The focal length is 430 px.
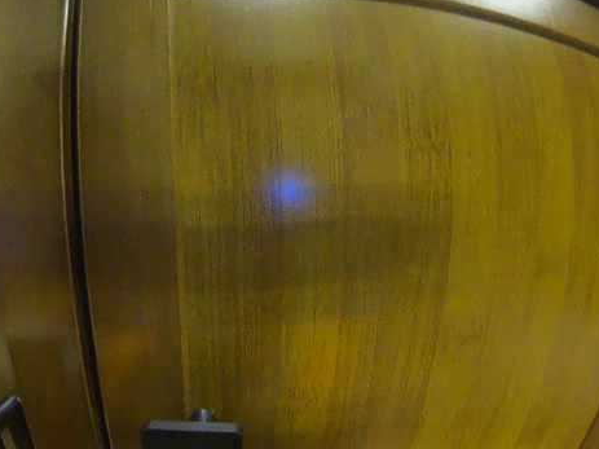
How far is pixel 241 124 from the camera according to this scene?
14.5 cm

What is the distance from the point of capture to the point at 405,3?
5.78 inches

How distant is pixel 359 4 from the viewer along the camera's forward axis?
0.144m

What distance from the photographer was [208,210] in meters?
0.145

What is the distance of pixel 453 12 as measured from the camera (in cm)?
15.1
